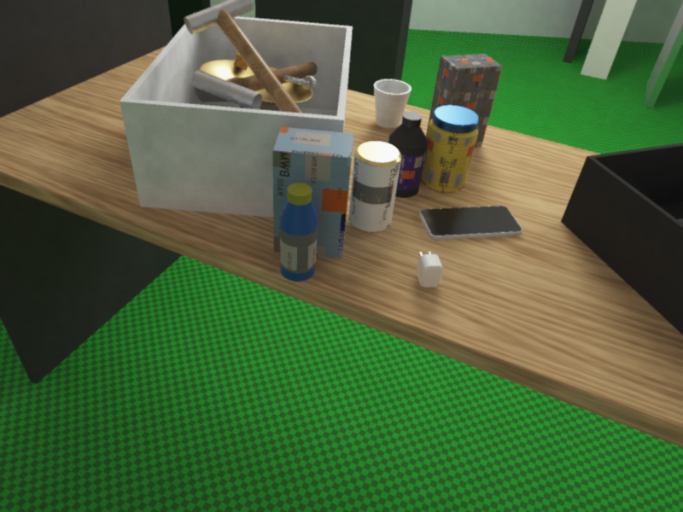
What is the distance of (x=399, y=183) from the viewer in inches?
35.04

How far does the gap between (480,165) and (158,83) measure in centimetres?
57.1

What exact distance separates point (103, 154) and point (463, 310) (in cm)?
66.2

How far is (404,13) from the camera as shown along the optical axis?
2.00 meters

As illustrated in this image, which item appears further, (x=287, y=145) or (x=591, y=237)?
(x=591, y=237)

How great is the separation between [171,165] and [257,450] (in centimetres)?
72.3

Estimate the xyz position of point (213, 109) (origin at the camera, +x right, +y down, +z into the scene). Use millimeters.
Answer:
(-171, -195, 730)

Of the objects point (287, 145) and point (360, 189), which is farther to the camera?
point (360, 189)

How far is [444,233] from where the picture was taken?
32.45 inches

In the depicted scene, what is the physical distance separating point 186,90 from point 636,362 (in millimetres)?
837

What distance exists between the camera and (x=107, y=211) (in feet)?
2.70

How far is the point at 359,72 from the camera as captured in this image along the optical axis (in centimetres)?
219.2

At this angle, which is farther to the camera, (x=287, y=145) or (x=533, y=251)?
(x=533, y=251)

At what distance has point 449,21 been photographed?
364.1 cm

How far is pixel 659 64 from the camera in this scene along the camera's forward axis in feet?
9.59

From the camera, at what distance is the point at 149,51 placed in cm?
131.6

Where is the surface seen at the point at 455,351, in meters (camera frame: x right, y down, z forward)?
(0.140, 0.117, 0.674)
